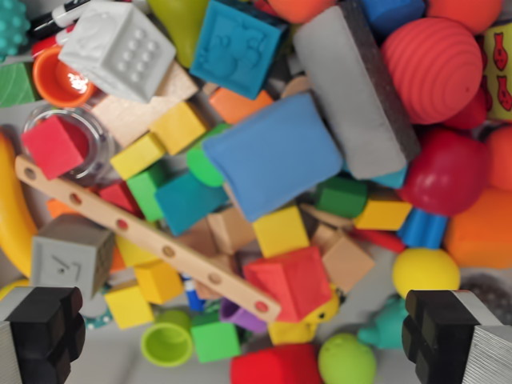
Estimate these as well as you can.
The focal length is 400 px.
If the robot picked up the red ribbed ball at pixel (432, 68), it would carry it to the red foam cube at pixel (292, 280) by moving it to the left in the frame.
To place the blue embossed tile at the yellow ball at pixel (426, 270), the robot would have to move it horizontally to the right in the image.
To reach the dark red ball at pixel (448, 172), the grey cube at pixel (70, 254) would have to move horizontally in the image, toward the right.
Looking at the image, the blue embossed tile is positioned relative to the red foam cube at pixel (292, 280) in this vertical direction: up.
